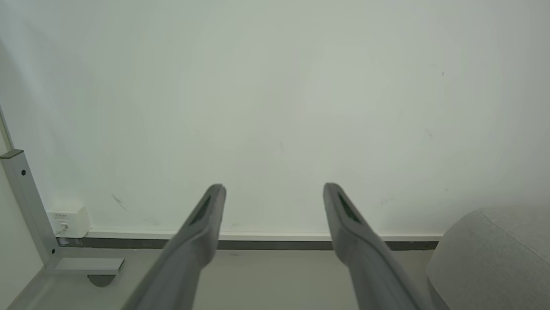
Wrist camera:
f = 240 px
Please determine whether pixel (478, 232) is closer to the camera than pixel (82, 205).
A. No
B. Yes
B

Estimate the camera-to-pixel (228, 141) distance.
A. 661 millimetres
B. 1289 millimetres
A

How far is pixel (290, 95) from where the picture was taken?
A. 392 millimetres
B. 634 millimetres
B

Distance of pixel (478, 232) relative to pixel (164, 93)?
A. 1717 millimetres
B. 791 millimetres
B

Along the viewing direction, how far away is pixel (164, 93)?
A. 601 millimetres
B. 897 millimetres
A

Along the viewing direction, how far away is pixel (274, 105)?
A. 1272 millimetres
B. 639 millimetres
B

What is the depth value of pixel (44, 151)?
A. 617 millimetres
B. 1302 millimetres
A

